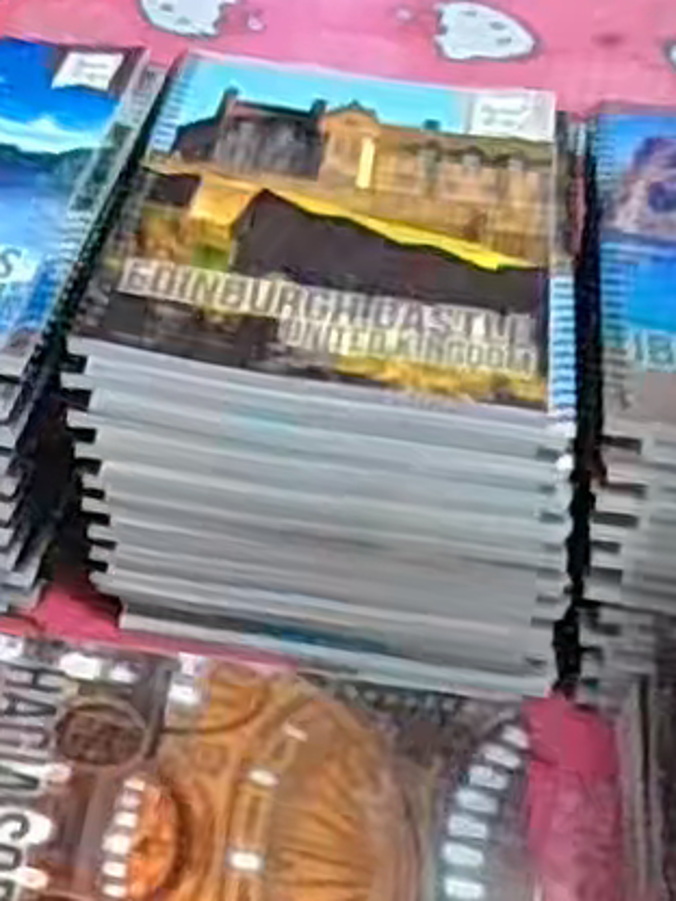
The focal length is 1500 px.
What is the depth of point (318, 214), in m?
0.529
